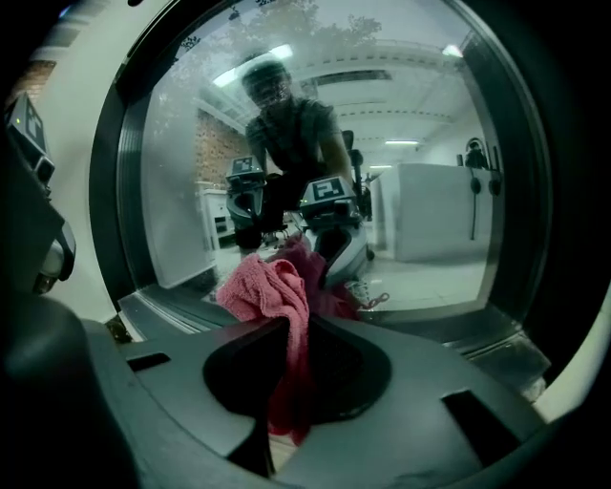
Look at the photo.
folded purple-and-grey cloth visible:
no
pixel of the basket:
not in view
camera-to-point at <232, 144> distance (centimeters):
254
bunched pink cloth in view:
yes
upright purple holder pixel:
upright purple holder not visible
